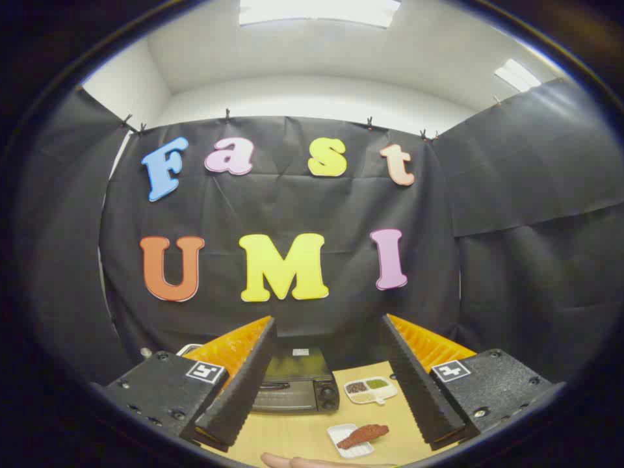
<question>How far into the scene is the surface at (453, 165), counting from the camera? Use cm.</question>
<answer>The picture puts the surface at (453, 165) at a depth of 94.8 centimeters.</answer>
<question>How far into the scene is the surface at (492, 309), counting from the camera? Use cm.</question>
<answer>The picture puts the surface at (492, 309) at a depth of 63.3 centimeters.</answer>
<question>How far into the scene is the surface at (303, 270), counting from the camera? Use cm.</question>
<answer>The picture puts the surface at (303, 270) at a depth of 82.5 centimeters.</answer>
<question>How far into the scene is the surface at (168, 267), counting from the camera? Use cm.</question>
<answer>The picture puts the surface at (168, 267) at a depth of 70.9 centimeters.</answer>
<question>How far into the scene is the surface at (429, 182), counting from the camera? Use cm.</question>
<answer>The picture puts the surface at (429, 182) at a depth of 99.6 centimeters.</answer>
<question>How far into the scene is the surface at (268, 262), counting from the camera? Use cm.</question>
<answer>The picture puts the surface at (268, 262) at a depth of 81.3 centimeters.</answer>
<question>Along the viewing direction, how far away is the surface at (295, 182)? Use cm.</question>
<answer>The surface at (295, 182) sits 91.2 centimeters from the camera.</answer>
